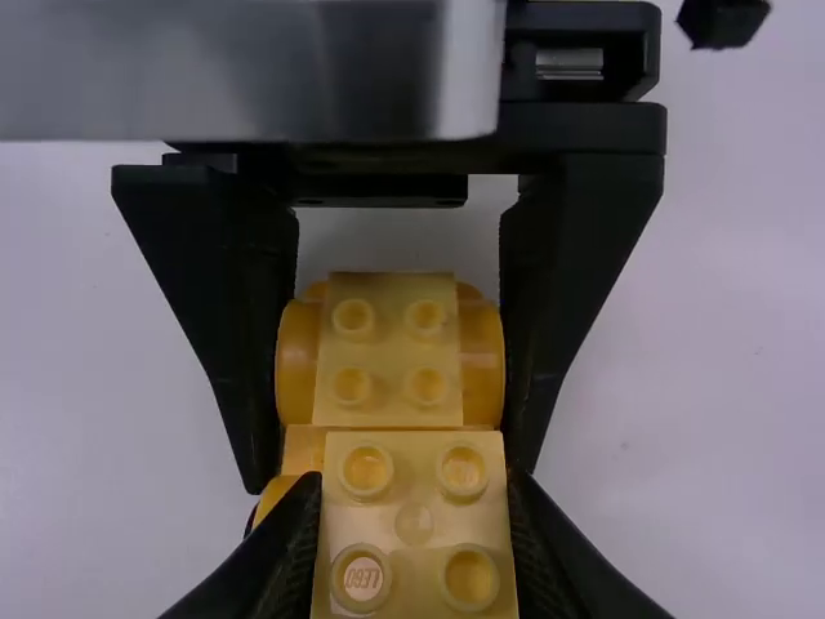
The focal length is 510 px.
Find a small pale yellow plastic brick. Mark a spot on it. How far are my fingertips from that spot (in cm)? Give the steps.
Where the fingertips would meet: pixel (417, 500), depth ≈ 9.5 cm
Small pale yellow plastic brick: pixel (414, 544), depth ≈ 8.2 cm
Forward = object depth - fingertip depth = 8.2 - 9.5 = -1.3 cm
Right of the fingertips ≈ -0.1 cm
Down from the fingertips ≈ 0.2 cm
Total distance = √(forward² + right² + down²) = √((-1.3)² + (-0.1)² + 0.2²) = 1.3 cm
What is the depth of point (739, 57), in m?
0.238
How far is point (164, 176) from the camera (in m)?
0.090
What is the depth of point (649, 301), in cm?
17.0
